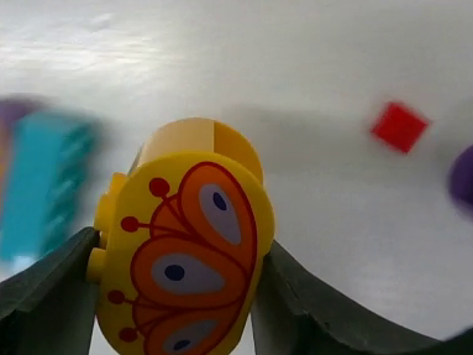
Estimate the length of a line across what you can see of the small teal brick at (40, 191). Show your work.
Real span: about 2.8 cm
Endpoints: (7, 186), (75, 198)
Span in the image = sqrt((75 - 7)^2 + (198 - 186)^2) = 69 px
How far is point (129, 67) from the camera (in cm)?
20.0
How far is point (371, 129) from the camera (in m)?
0.194
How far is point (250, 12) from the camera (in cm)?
19.1
